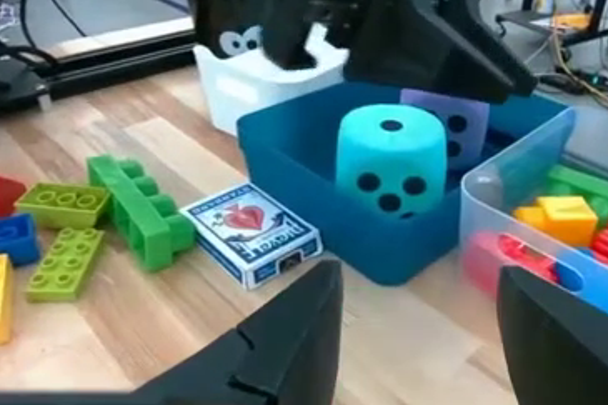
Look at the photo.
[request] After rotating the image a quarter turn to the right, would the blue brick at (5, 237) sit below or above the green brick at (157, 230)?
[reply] above
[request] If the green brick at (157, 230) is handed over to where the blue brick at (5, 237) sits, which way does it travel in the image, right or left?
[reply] left
